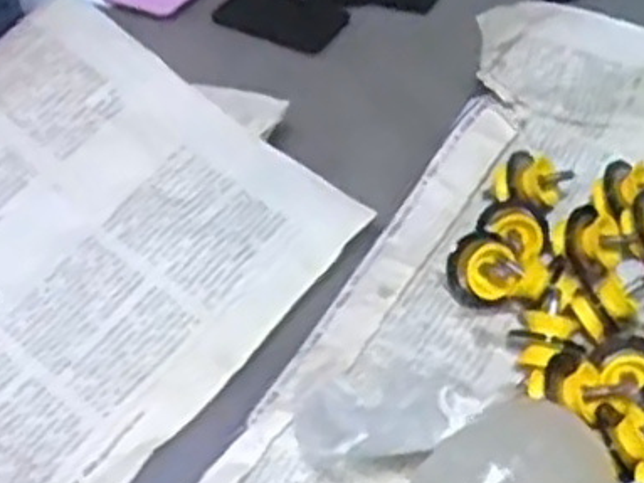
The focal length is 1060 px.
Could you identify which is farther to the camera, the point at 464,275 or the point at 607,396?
the point at 464,275

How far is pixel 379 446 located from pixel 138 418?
0.128 m

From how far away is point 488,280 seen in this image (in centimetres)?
48.6

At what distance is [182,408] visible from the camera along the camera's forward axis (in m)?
0.472

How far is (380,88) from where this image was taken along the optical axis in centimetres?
62.1

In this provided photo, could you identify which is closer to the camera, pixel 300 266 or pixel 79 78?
pixel 300 266

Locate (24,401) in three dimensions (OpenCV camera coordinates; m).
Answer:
(-0.134, 0.072, 0.487)

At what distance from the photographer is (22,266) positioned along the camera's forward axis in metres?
0.515

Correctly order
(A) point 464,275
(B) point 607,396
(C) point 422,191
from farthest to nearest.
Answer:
1. (C) point 422,191
2. (A) point 464,275
3. (B) point 607,396

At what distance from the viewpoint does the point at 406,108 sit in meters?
0.607

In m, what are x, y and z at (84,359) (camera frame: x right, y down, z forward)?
(-0.108, 0.053, 0.489)

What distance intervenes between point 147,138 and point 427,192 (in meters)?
0.147

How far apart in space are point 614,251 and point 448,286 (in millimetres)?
78

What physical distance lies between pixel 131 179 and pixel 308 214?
9.2 centimetres

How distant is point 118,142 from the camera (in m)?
0.543

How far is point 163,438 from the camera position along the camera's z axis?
1.532 feet

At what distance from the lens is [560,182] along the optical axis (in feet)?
1.726

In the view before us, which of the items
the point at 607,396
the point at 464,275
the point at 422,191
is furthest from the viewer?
the point at 422,191

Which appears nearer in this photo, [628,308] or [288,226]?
[628,308]

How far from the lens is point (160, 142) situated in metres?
0.544

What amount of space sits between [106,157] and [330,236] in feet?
0.409

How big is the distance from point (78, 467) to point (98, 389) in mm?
35

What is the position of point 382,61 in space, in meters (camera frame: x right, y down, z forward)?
(0.036, -0.108, 0.634)
